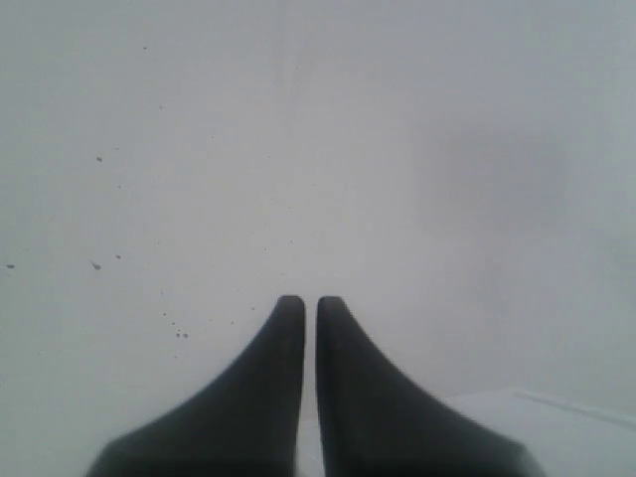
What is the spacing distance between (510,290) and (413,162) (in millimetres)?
219

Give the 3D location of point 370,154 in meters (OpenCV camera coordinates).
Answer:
(0.066, -0.076, 0.598)

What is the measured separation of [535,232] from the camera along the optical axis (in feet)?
2.186

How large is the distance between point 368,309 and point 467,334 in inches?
5.68

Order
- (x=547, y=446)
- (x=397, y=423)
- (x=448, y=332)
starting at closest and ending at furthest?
(x=397, y=423), (x=547, y=446), (x=448, y=332)

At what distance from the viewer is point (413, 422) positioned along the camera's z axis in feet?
0.214

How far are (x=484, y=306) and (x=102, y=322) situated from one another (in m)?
0.461

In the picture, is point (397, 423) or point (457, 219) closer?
point (397, 423)

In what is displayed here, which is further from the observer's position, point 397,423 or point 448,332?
point 448,332

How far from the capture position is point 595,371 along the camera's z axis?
0.697 m

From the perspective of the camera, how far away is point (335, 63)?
0.582m

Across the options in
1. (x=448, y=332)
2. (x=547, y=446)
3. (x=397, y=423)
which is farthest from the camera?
(x=448, y=332)

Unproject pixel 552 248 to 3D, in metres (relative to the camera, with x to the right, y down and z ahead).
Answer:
(0.322, 0.044, 0.674)

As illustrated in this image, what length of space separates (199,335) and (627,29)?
27.88 inches

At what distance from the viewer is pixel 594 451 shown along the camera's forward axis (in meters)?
0.428

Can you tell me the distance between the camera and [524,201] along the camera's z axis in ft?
2.167

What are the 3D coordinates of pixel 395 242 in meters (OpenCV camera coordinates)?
(0.098, 0.033, 0.609)

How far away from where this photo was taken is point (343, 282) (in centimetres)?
58.9

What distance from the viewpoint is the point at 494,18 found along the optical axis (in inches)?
25.35

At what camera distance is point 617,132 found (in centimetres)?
69.4

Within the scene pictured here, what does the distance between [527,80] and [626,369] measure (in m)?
0.438

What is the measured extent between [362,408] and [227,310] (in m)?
0.496

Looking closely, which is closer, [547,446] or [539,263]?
[547,446]
